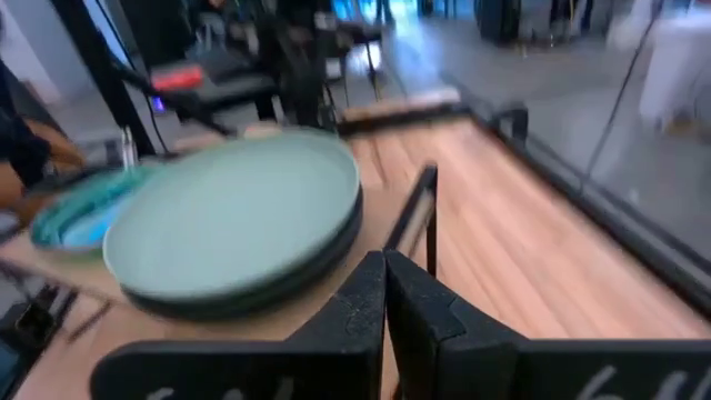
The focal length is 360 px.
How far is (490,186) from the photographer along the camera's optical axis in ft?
1.978

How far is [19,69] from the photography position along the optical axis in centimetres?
381.2

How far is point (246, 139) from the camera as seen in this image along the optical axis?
35.1cm

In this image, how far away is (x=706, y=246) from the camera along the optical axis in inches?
61.53

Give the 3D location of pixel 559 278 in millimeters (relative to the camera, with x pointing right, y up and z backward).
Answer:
(248, -91, -430)

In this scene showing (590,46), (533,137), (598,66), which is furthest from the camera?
(590,46)

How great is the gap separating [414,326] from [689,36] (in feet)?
10.396

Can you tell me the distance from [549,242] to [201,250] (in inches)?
17.06

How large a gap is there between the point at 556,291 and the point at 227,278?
0.370 m

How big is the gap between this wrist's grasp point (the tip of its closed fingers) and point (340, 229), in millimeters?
138

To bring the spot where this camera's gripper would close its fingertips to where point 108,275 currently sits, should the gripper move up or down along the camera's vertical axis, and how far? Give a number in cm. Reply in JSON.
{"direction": "down", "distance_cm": 4.3}

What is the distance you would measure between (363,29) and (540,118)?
2775mm

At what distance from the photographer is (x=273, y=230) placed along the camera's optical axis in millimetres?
265

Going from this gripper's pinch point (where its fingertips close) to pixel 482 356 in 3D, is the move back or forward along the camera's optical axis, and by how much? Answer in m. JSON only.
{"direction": "back", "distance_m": 0.062}

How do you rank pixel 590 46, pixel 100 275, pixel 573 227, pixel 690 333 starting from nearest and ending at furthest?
pixel 100 275 → pixel 690 333 → pixel 573 227 → pixel 590 46

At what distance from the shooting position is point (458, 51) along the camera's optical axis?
4530 mm

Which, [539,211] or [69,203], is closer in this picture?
[69,203]

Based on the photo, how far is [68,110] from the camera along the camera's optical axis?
11.838 feet

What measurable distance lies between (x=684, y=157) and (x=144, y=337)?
2857 millimetres

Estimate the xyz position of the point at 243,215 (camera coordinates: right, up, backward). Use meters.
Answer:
(-0.086, -0.010, -0.285)

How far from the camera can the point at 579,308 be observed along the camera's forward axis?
39.3cm

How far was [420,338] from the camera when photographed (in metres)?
0.072

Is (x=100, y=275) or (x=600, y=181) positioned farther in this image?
(x=600, y=181)

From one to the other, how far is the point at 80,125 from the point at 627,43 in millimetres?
5762

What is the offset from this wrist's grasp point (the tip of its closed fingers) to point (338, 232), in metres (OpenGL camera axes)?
(-0.020, -0.002, -0.134)

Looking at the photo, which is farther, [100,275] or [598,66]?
[598,66]

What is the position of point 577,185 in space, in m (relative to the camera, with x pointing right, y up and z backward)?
(0.347, 0.026, -0.554)
